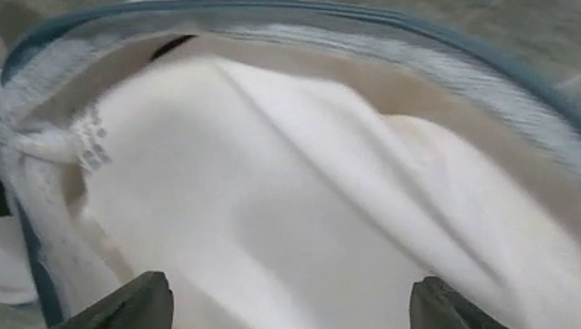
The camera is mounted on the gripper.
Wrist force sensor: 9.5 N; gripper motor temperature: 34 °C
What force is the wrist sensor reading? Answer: The wrist force sensor reads 9.5 N.
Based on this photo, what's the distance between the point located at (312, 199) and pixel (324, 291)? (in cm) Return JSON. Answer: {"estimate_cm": 2.6}
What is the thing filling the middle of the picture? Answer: Smooth white fabric
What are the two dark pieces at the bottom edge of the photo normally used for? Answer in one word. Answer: Gripping
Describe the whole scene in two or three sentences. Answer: A soft, off-white piece of cloth with folds in it fills most of the view. Around it is a pale, fuzzy-looking border with a blue-green edge, and some faint printed marks show on the left. Two dark gripper fingers poke in from the bottom.
